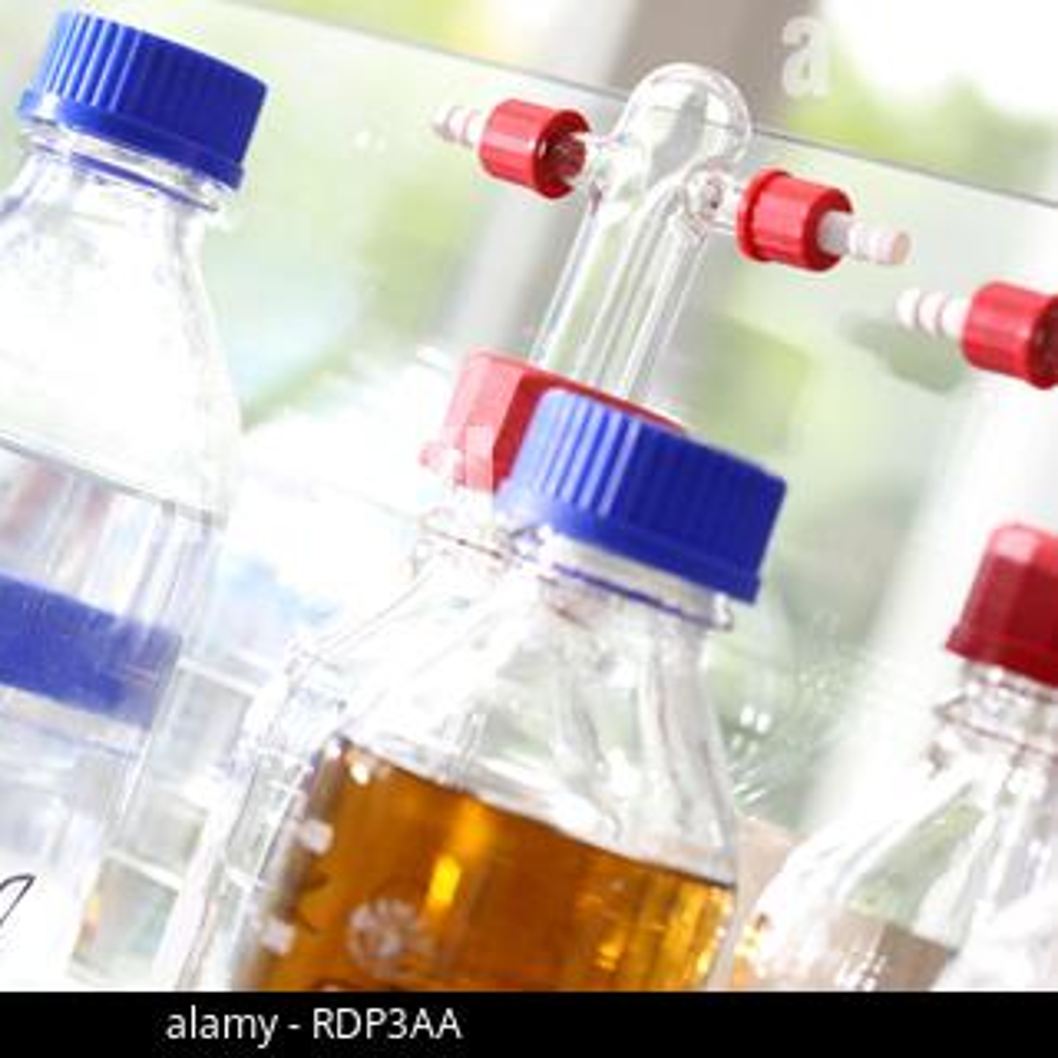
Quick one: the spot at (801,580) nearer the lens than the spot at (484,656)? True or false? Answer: false
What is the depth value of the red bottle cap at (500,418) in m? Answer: 0.918m
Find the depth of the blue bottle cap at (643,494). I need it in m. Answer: 0.808m
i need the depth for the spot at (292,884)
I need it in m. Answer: 0.831m
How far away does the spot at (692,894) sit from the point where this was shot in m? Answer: 0.837m
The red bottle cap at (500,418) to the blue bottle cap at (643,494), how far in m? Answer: 0.114m
